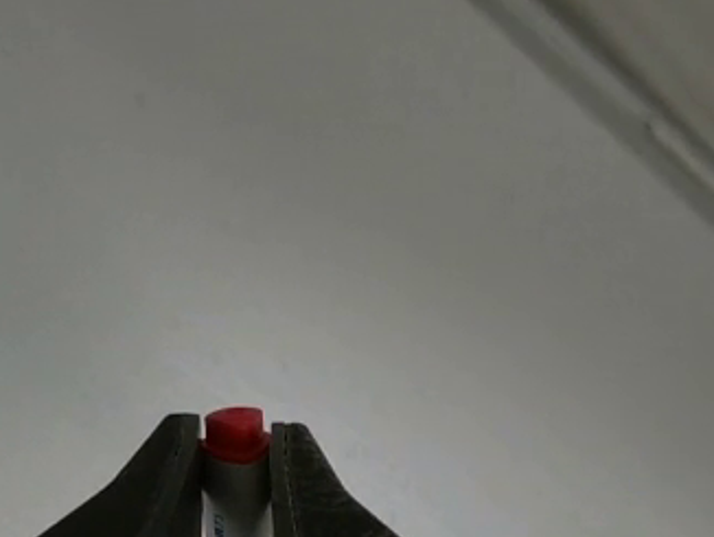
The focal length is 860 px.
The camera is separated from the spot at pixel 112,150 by 0.354m.
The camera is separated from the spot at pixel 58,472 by 0.315m.
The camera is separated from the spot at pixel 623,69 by 0.496m.
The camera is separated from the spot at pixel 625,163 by 0.473m.
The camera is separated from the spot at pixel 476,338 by 0.410m.
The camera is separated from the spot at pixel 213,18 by 0.388m.
